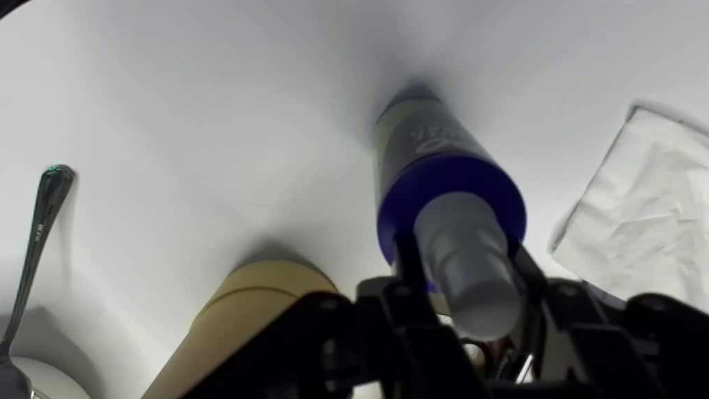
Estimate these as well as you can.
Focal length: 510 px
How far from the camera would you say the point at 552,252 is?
32.3 centimetres
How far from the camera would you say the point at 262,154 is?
32.0 centimetres
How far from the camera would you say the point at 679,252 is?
30.7 centimetres
